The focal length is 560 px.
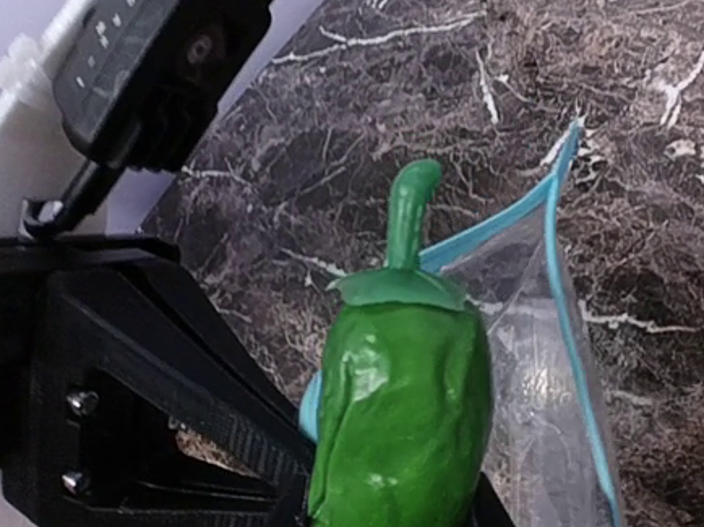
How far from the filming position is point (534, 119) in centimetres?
31.3

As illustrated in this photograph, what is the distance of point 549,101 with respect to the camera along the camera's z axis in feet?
1.03

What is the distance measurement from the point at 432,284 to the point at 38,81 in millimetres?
96

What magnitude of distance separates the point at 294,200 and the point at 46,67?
1.048ft

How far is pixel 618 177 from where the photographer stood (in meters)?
0.26

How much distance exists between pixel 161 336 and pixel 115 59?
58 mm

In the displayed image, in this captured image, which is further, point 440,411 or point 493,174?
point 493,174

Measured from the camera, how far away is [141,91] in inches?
4.14

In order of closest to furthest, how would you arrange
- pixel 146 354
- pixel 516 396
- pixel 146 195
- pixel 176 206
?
pixel 146 354 → pixel 516 396 → pixel 176 206 → pixel 146 195

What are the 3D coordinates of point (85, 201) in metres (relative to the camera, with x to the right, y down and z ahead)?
(-0.065, -0.014, 0.124)

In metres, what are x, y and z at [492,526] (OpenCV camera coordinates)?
(0.020, 0.040, 0.076)

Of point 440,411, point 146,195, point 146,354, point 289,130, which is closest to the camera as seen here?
point 440,411

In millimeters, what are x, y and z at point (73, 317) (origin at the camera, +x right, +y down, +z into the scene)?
(-56, 12, 103)

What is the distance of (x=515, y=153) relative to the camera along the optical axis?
31.0 centimetres

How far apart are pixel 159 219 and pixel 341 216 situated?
272 millimetres

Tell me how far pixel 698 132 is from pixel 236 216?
35.8cm

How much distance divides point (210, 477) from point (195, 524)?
0.049ft

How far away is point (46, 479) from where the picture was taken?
0.356 ft

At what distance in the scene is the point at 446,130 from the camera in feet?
1.17

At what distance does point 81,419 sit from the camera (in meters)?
0.11

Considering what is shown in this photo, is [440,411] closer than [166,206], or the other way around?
[440,411]

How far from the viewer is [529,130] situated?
31.2 centimetres

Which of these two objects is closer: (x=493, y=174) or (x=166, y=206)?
(x=493, y=174)
